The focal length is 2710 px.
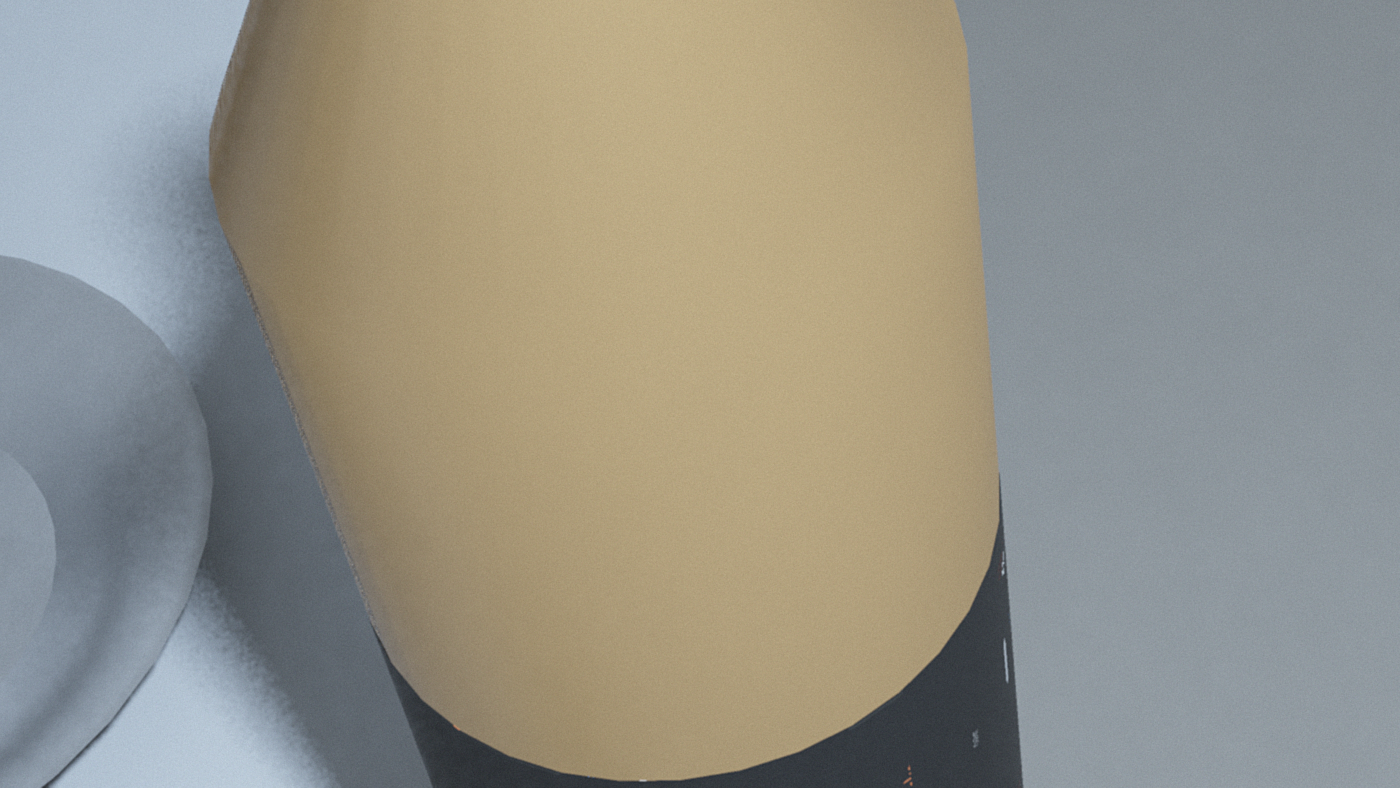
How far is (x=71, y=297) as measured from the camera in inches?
23.87

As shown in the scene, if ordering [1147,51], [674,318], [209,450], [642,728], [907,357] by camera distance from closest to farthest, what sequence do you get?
[674,318]
[907,357]
[642,728]
[209,450]
[1147,51]

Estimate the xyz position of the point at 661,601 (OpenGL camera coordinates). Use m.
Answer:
(-0.004, -0.024, -0.313)

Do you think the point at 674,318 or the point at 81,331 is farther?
the point at 81,331

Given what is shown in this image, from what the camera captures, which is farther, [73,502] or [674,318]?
[73,502]

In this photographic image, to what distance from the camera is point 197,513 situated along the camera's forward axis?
0.56 metres

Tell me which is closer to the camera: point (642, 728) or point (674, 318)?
point (674, 318)

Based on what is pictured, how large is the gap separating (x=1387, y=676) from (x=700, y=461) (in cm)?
110.1

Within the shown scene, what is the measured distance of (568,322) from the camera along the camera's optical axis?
28.1 centimetres

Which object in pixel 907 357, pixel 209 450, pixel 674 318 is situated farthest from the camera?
pixel 209 450

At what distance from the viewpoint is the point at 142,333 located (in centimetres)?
59.5

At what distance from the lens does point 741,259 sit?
0.28 metres

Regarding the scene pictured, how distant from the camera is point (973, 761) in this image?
1.231 ft

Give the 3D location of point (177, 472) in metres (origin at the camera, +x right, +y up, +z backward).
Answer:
(-0.110, -0.016, -0.570)

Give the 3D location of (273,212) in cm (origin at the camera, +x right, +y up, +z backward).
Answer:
(-4.6, 2.0, -29.3)

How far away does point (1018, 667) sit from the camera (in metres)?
1.37

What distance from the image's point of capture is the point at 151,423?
22.91 inches

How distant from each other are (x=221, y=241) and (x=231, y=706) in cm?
13.4

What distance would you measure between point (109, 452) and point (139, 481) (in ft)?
0.05

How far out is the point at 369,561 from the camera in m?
0.33

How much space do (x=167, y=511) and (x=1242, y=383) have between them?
990mm

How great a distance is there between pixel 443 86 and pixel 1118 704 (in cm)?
111.2

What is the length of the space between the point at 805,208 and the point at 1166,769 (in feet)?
3.53
